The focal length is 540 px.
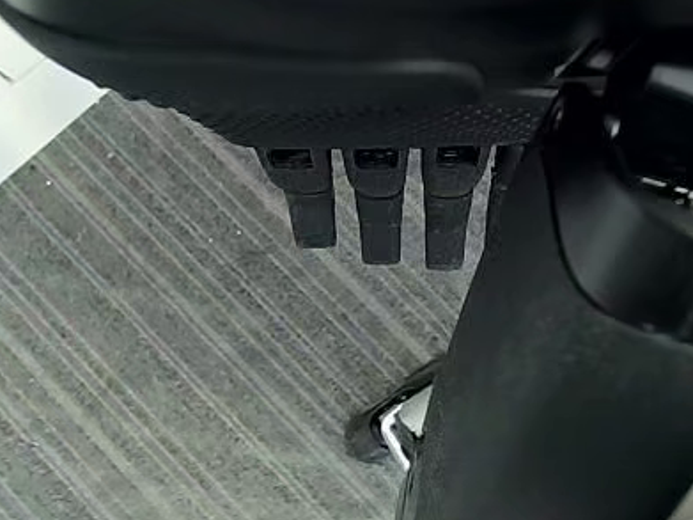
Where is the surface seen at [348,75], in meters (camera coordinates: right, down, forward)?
(0.000, -0.021, 0.061)

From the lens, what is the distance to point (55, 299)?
0.61 m

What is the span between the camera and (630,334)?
0.05 meters

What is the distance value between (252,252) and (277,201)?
0.06 m

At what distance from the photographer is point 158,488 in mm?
571

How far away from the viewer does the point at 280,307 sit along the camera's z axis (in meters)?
0.58

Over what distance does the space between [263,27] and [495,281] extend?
0.04m

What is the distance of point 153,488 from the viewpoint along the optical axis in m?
0.57

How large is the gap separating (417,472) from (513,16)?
72 millimetres

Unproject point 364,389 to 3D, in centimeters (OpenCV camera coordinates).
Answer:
(1.9, 13.5, 56.3)

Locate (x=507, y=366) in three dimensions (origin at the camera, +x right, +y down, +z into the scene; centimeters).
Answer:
(2.0, 1.3, 6.4)

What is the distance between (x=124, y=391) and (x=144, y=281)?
11.4 centimetres

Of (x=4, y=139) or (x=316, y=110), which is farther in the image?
(x=4, y=139)

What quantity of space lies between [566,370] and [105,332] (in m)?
0.61

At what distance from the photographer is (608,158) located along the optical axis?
0.05 m

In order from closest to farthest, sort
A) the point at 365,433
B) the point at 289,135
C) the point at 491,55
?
the point at 491,55
the point at 289,135
the point at 365,433

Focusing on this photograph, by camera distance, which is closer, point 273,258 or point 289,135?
point 289,135

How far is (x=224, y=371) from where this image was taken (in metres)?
0.58

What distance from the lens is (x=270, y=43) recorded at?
0.06 m

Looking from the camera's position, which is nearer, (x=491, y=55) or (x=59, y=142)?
(x=491, y=55)

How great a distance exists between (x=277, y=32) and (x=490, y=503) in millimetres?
65

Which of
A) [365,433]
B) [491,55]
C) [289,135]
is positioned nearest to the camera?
[491,55]

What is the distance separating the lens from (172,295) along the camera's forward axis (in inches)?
23.49
